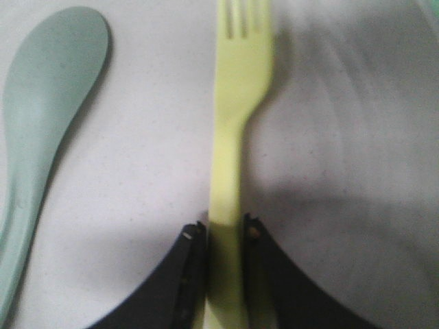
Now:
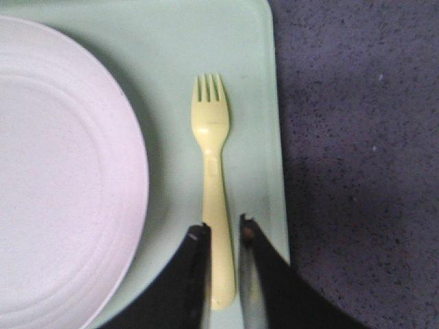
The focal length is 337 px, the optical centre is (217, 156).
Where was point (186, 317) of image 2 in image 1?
on the gripper
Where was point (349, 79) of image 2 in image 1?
out of view
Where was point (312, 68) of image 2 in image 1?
out of view
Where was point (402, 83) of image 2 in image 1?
out of view
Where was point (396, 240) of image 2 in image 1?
out of view
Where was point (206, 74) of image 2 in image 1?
out of view
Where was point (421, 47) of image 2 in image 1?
out of view
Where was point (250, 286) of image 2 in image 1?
on the gripper
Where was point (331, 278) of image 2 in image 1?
out of view
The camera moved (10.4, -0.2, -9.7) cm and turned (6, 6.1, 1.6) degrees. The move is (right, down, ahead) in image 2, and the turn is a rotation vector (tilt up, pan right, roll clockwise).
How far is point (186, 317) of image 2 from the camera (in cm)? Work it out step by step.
In image 1: it moves with the camera, so can't triangulate
Estimated depth ≈ 6.5 cm
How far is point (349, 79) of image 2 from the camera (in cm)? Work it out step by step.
In image 1: out of view, so can't triangulate
Estimated depth ≈ 23.5 cm
